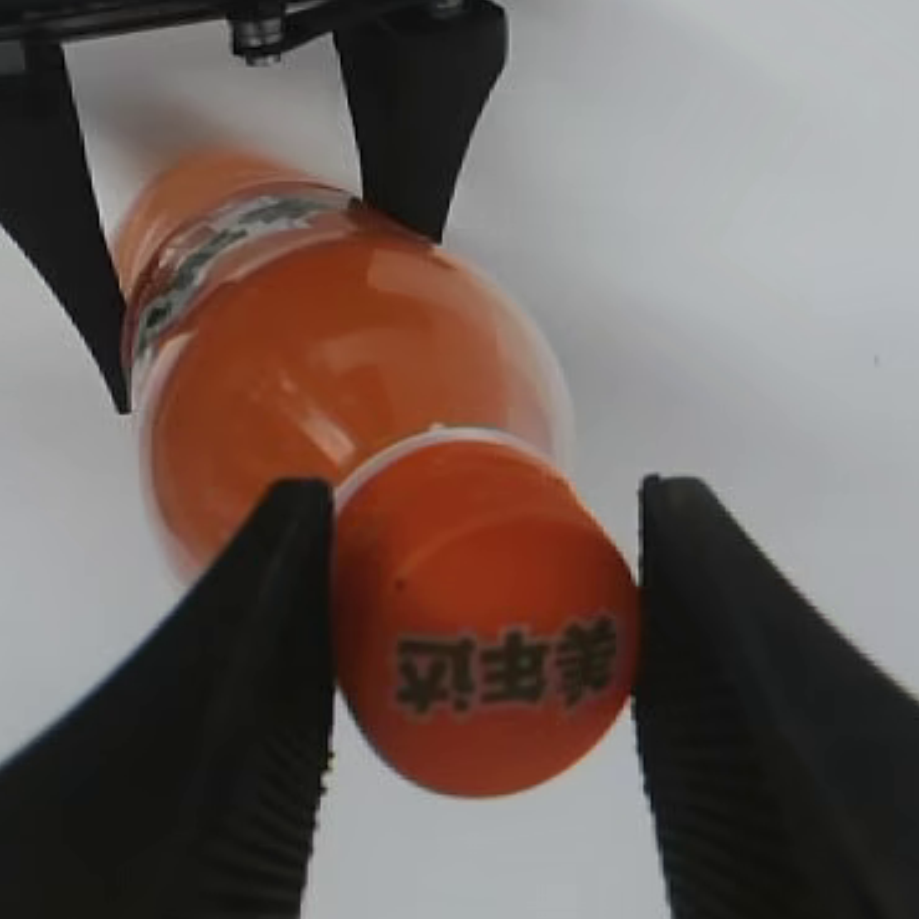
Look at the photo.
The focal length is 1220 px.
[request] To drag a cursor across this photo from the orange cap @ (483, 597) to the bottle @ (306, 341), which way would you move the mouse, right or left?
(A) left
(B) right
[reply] A
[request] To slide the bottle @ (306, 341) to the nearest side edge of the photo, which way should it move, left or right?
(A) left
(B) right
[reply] A
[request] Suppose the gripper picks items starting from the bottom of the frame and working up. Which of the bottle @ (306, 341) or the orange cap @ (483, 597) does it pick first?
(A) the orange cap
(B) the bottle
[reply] A
